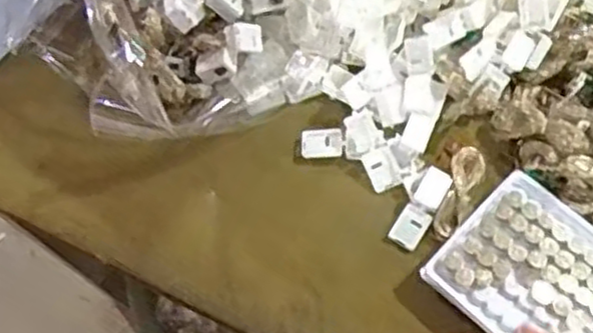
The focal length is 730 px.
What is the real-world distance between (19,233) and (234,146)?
0.81m

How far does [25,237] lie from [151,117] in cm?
82.8

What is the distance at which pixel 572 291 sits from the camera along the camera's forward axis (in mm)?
423

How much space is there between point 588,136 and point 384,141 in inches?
5.16

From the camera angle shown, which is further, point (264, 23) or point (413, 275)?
point (264, 23)

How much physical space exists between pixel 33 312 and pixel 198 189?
2.590 ft

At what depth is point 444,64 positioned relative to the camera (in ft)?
1.61

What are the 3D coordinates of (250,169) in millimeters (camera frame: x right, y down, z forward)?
(-30, 2, 493)

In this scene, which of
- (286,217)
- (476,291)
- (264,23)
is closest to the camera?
(476,291)

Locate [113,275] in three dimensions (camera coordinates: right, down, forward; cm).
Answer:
(-26.1, 15.6, 106.8)

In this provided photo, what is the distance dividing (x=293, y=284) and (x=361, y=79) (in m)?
0.14

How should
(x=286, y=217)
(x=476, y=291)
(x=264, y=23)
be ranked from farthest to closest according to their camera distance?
(x=264, y=23), (x=286, y=217), (x=476, y=291)

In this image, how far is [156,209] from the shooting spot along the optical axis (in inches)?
19.42

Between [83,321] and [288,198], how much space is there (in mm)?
786

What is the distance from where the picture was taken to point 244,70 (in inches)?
19.73

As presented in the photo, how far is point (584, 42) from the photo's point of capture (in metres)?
0.47

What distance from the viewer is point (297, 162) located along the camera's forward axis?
1.614 ft

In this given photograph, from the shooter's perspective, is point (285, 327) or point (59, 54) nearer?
point (285, 327)

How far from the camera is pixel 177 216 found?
19.32 inches

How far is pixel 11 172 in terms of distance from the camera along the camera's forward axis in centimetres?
49.2

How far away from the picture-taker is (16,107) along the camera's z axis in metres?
0.51

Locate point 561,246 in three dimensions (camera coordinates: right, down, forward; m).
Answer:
(0.161, 0.049, 0.434)

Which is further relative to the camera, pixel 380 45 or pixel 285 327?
pixel 380 45
